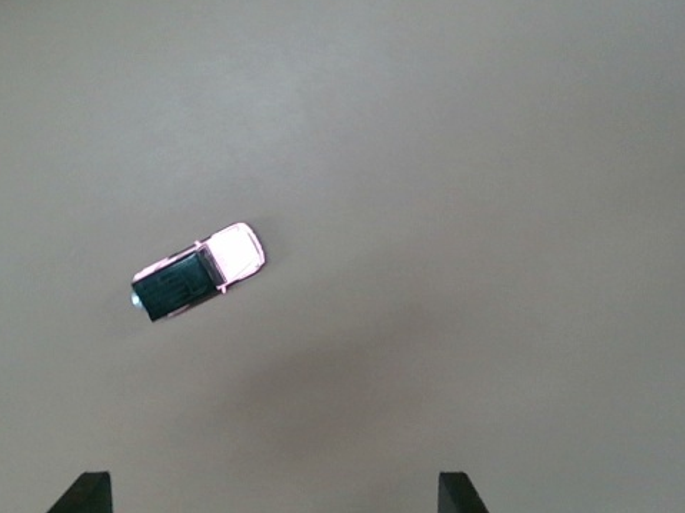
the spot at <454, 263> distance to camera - 57.8 cm.
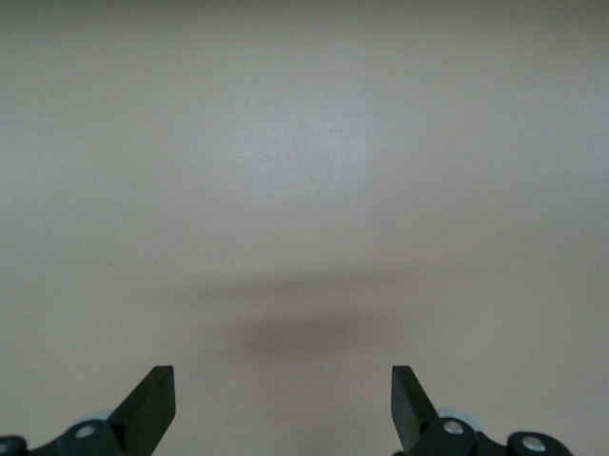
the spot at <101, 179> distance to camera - 54.3 cm.
